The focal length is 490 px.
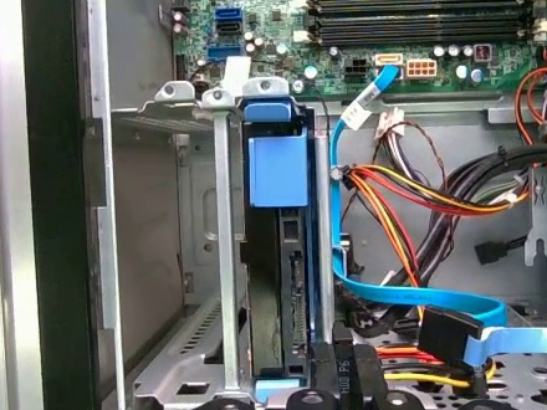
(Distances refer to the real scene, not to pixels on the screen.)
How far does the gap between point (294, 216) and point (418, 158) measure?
0.539 feet

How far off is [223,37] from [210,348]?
0.192m

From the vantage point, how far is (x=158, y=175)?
0.997 feet

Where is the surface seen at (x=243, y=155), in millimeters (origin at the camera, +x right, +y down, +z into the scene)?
(-11, -19, 187)

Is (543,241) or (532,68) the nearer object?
(543,241)

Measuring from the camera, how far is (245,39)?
0.313m

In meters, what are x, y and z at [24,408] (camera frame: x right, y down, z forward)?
(-0.180, 0.147, 0.379)

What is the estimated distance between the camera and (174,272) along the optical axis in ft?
1.041

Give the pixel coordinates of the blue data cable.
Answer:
(417,296)

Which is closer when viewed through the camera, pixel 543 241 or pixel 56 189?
pixel 56 189

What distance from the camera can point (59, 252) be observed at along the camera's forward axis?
7.01 inches

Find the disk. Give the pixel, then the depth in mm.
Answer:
[291,283], 191 mm

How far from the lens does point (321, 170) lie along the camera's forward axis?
191 mm

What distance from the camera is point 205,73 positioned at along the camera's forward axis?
0.321m

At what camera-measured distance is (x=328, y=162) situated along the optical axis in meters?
0.193

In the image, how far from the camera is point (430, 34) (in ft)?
0.975

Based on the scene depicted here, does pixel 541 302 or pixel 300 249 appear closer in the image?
pixel 300 249

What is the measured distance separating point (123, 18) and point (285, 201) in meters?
0.145

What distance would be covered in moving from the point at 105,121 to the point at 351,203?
0.191 meters
